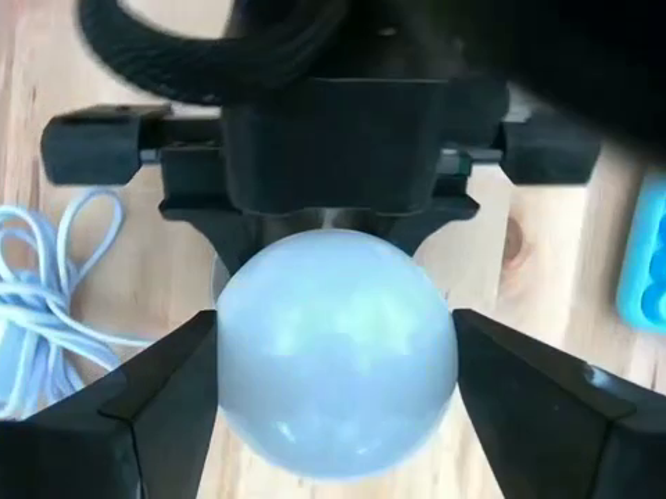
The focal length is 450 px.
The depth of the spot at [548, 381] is 7.4 centimetres.
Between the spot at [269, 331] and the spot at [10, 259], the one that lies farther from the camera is the spot at [10, 259].
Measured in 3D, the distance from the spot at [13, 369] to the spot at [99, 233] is 7.6 centimetres.
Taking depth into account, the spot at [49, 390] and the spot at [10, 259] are 6.7 centimetres apart.
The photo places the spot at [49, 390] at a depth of 20.7 centimetres.
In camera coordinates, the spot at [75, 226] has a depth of 21.4 centimetres.
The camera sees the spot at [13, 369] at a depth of 19.9 centimetres.
